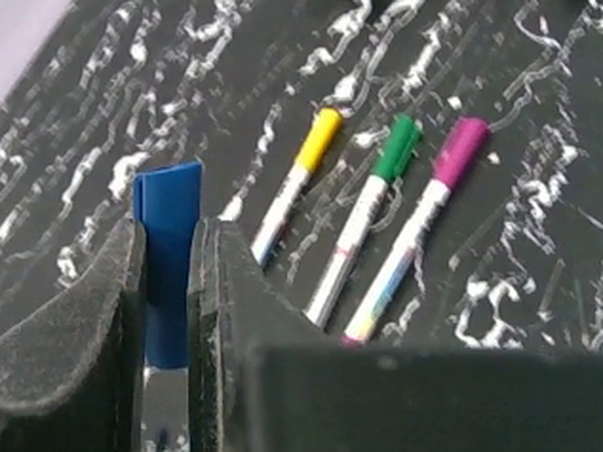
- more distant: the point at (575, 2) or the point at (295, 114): the point at (295, 114)
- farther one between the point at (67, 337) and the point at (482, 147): the point at (482, 147)
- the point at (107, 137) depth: 60 cm
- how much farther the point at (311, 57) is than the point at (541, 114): 12 cm
